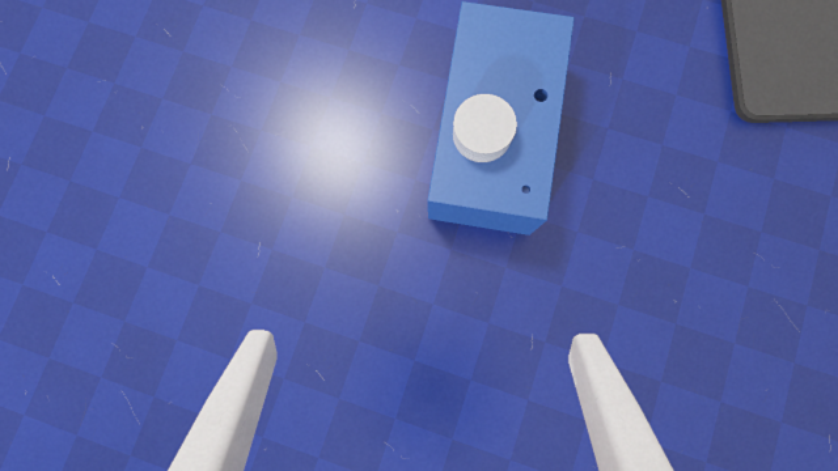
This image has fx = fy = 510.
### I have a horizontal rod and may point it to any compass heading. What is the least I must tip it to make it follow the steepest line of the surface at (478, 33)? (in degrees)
0

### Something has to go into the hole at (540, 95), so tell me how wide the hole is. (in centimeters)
0.7

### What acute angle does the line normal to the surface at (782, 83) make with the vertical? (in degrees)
0

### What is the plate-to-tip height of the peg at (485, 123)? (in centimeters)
1.4

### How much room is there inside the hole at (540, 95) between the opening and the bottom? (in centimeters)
1.1

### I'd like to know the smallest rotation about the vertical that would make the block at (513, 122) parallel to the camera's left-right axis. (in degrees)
80

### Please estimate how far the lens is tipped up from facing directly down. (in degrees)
9

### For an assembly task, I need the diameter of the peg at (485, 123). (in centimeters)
3.0

